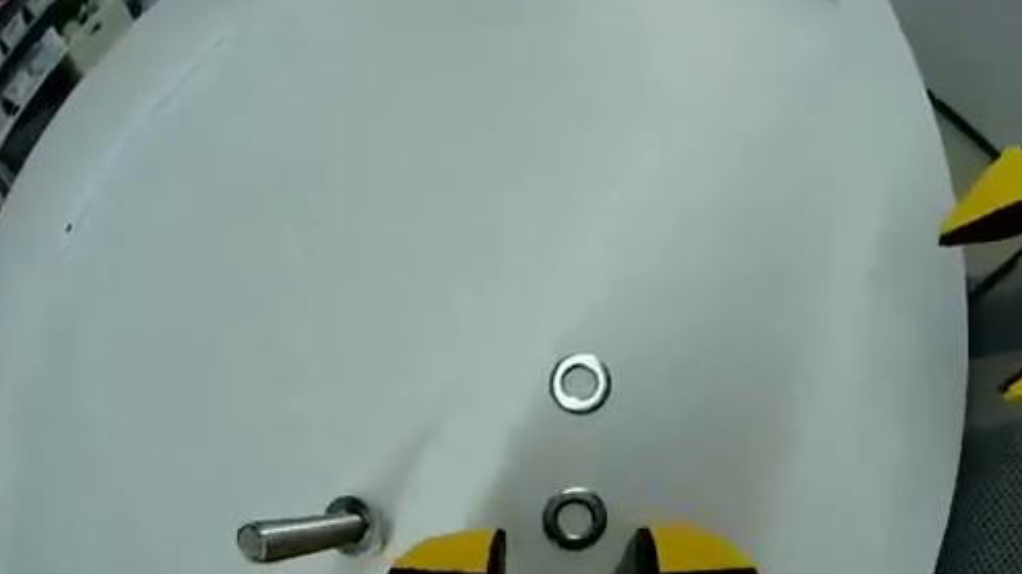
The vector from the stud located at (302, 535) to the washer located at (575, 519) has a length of 8.0 cm.
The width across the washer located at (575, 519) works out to 2.0 cm.
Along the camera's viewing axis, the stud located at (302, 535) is 8.7 cm out.
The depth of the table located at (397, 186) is 16.5 cm.
